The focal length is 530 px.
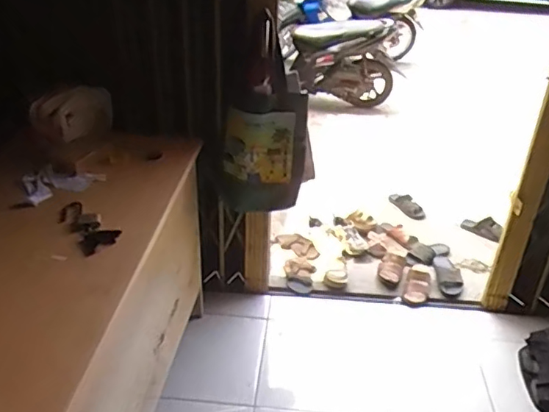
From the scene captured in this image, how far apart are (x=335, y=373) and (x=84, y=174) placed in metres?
1.376

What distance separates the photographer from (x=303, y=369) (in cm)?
228.4

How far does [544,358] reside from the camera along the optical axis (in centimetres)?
184.4

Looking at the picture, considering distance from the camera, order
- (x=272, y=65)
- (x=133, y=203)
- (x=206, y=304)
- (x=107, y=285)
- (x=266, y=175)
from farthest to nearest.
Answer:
(x=206, y=304), (x=266, y=175), (x=272, y=65), (x=133, y=203), (x=107, y=285)

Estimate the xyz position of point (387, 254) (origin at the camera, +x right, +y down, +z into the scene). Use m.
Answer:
(0.516, 0.219, 2.416)

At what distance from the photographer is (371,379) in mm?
2238

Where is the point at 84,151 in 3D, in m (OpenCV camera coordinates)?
(-0.541, -0.155, 1.533)

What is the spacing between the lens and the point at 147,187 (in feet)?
4.765

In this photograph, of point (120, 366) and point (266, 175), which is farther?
point (266, 175)

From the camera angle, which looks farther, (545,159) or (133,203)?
(545,159)

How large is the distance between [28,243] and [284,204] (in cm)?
91.6

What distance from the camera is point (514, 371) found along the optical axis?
187.5 cm

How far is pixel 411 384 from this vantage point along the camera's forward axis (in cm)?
218.2

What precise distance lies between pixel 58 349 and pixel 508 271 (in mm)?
1631

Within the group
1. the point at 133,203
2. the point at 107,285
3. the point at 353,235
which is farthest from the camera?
the point at 353,235

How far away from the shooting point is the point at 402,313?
7.245 ft

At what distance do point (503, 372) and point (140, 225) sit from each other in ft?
4.572

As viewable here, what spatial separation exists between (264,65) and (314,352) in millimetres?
1240

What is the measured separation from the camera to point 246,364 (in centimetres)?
187.2

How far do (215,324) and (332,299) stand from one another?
1.634 feet

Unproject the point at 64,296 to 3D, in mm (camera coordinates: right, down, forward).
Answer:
(-437, 188, 1135)

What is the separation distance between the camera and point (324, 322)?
88.28 inches
